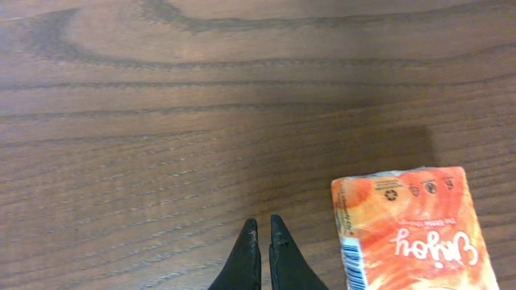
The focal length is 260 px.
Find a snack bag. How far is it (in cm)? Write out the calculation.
Position in the image: (413, 245)
Opposite edges: (341, 244), (479, 225)
Size in pixels = sqrt((479 - 341)^2 + (244 - 225)^2) = 139 px
True size ≈ 5.7 cm
Distance = focal length * true size / size in pixels = 260 * 5.7 / 139 = 10.7 cm
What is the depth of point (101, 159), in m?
0.152
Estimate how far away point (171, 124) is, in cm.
15.3
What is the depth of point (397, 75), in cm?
15.1
